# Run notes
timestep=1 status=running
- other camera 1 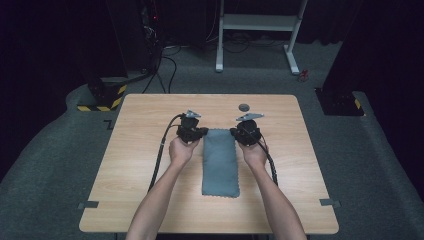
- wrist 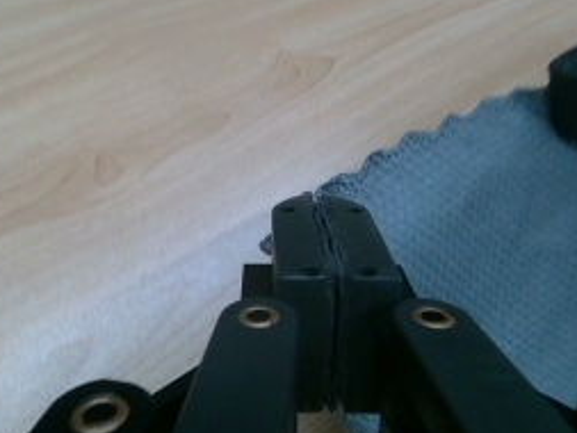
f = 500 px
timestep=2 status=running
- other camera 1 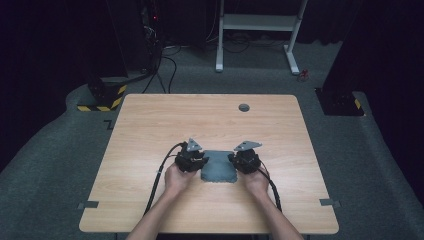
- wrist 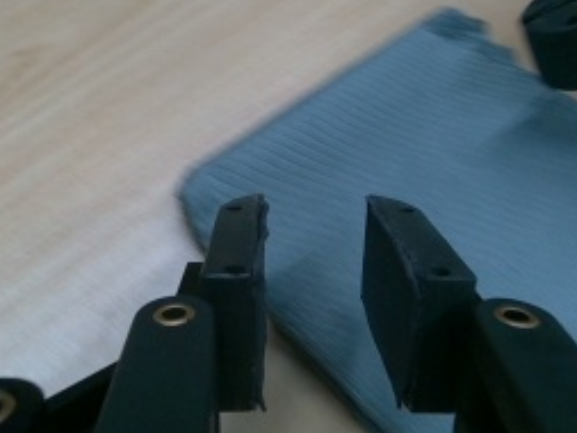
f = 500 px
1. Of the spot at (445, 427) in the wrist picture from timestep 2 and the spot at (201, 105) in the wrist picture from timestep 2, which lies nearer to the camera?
spot at (445, 427) in the wrist picture from timestep 2
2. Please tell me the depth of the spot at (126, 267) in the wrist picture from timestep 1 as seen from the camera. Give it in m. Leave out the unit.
0.174
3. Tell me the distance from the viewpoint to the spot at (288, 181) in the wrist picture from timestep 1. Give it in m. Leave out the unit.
0.208
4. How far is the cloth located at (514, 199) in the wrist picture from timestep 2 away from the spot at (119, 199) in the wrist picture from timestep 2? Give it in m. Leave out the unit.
0.110
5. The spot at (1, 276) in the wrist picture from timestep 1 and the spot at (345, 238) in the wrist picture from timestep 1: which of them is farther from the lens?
spot at (1, 276) in the wrist picture from timestep 1
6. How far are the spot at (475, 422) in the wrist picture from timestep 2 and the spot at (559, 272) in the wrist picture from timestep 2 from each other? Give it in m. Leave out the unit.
0.077
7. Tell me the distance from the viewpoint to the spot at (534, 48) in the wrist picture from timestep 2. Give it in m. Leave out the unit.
0.135
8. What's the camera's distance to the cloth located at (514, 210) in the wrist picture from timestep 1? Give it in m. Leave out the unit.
0.136
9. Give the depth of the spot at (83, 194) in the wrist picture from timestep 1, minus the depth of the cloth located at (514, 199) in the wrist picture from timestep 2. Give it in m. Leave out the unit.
0.043
